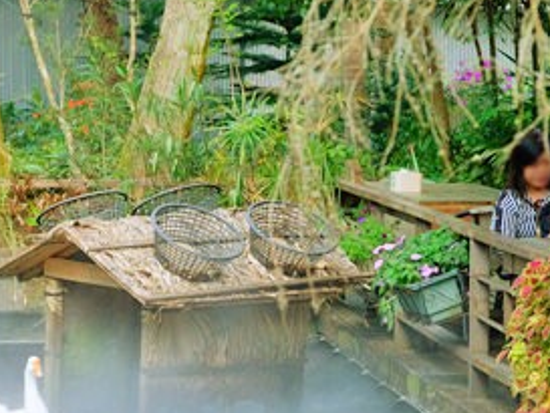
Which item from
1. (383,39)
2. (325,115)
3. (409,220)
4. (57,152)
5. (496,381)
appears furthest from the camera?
(57,152)

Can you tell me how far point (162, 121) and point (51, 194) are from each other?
117 cm

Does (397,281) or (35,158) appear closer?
(397,281)

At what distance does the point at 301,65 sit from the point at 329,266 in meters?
5.54

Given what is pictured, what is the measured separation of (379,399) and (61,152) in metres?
6.32

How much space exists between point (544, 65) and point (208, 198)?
908cm

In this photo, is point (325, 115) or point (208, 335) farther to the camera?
point (208, 335)

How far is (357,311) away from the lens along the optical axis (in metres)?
13.4

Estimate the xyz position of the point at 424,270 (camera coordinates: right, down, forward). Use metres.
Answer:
(0.84, 0.36, 10.79)

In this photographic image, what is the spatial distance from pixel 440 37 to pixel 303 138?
1881 centimetres

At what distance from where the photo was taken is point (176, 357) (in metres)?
10.2

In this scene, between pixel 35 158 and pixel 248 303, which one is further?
pixel 35 158

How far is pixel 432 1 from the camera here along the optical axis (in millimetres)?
5033

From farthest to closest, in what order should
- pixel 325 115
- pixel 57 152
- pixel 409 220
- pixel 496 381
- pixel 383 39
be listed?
pixel 57 152, pixel 409 220, pixel 496 381, pixel 383 39, pixel 325 115

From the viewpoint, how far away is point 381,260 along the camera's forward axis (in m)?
12.0

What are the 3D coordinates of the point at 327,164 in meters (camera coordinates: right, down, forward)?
(0.39, -0.32, 14.41)

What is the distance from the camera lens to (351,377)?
12.0 meters

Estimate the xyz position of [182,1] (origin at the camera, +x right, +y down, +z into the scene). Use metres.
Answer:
(-0.80, -1.78, 16.77)

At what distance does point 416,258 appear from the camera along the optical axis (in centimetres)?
1088

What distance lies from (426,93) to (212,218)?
5.39m

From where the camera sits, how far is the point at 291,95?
4915mm

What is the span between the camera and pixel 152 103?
1589 centimetres

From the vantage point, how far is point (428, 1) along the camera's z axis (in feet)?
16.6
